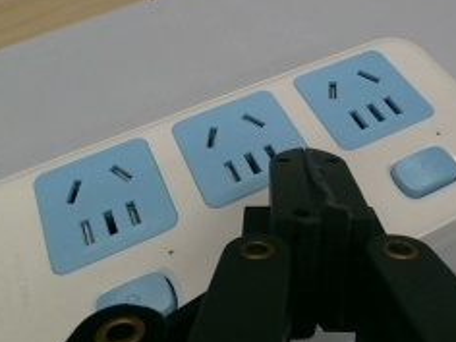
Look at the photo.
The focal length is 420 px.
<question>In the camera's view, should the gripper head right or left to get from the blue switch button at (426,169) to the power strip at (95,232)?</question>
<answer>Left.</answer>
<question>If the camera swivels sideways, in which direction, left or right, is the blue switch button at (426,169) lost before it is ever centred?</question>
<answer>Left.</answer>
<question>If the photo were read like a map with north at the top, which of the power strip at (95,232) or the blue switch button at (426,169) would be further north?</question>
<answer>The blue switch button.</answer>
<question>Which way should the power strip at (95,232) slide to reach the nearer side edge of the photo, right or left?</question>
<answer>Left.</answer>
